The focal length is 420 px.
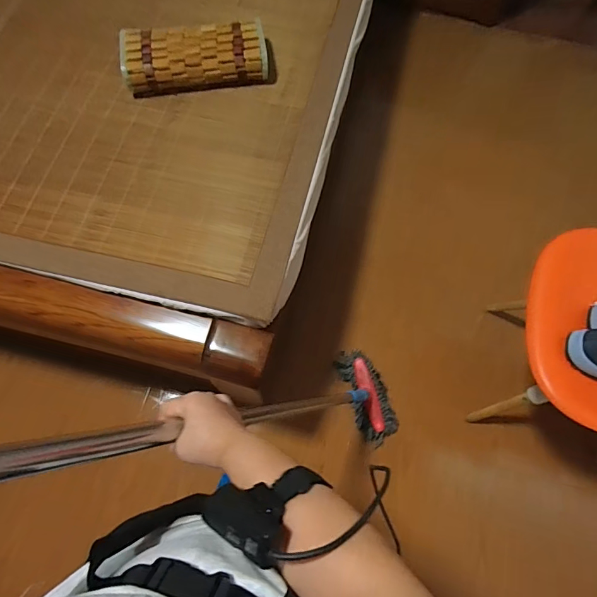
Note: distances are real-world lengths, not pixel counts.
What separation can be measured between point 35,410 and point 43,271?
25.89 inches

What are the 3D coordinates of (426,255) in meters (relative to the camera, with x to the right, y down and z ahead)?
(0.422, -0.142, 1.371)

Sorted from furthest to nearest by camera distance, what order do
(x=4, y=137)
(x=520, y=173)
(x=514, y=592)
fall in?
(x=520, y=173), (x=514, y=592), (x=4, y=137)

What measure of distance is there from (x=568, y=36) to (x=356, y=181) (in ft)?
4.412

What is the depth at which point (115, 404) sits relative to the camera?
4.611ft

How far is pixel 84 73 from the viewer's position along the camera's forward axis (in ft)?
3.440

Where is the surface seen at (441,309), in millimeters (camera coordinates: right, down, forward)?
(443, 34, 1293)

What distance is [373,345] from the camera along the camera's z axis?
128.7cm

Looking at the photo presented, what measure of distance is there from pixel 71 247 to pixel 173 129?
0.351 meters

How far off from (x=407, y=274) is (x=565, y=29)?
1.565m

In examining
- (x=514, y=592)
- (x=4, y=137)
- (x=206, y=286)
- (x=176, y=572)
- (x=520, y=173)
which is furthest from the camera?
(x=520, y=173)

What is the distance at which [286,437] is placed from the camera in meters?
1.199

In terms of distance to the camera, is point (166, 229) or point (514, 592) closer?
point (166, 229)

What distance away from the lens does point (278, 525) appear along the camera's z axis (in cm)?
32.7

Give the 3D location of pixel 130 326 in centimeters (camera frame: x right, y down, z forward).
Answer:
(-33.7, 5.6, 83.5)

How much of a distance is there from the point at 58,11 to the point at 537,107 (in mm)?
1757

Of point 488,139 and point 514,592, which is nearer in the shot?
point 514,592

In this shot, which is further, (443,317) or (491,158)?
(491,158)

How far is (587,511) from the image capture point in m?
1.125

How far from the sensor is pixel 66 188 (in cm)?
91.8

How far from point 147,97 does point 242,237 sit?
0.452m

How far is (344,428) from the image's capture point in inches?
47.10

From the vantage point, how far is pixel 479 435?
1191 millimetres
